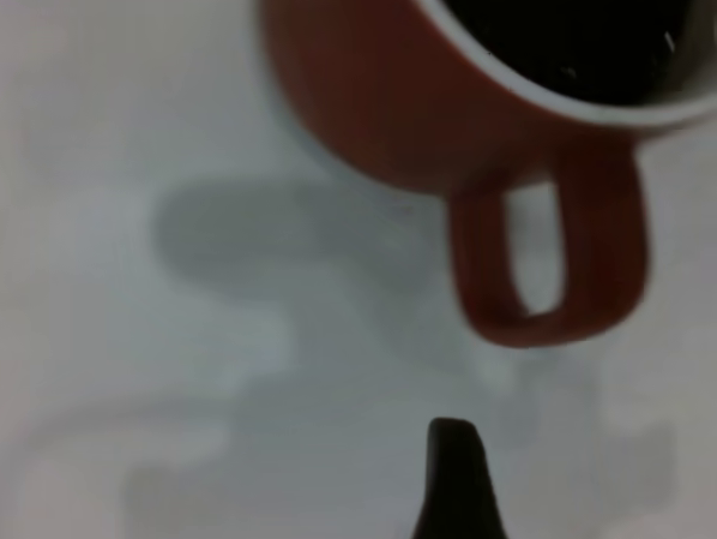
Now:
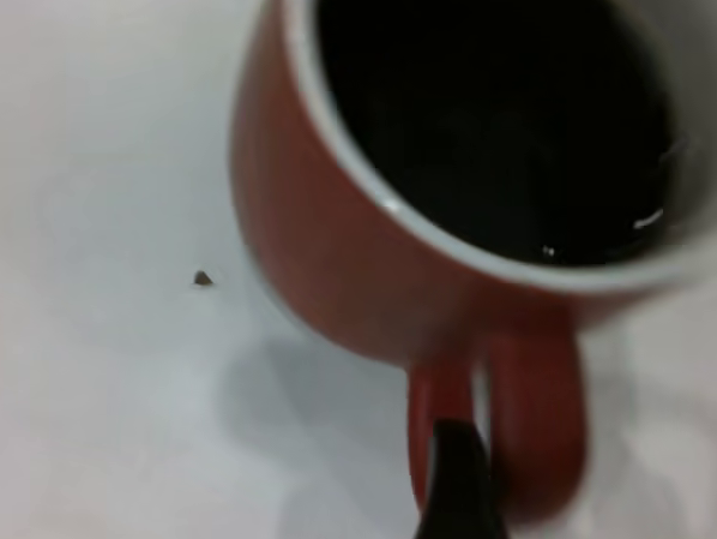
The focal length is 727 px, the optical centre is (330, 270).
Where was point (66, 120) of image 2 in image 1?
out of view
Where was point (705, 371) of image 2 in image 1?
out of view
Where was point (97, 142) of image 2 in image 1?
out of view
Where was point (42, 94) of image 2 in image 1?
out of view
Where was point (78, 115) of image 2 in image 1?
out of view
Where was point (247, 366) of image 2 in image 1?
out of view
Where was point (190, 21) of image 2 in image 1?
out of view
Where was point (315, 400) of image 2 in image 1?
out of view
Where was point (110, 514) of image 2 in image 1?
out of view
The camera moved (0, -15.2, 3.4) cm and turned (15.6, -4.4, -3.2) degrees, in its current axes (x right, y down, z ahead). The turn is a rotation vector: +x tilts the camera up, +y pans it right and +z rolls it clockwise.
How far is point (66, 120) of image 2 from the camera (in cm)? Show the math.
Match in image 1: out of view, so can't triangulate
Estimated depth ≈ 18.5 cm
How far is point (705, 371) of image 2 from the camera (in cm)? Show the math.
Match in image 1: out of view, so can't triangulate
Estimated depth ≈ 20.0 cm
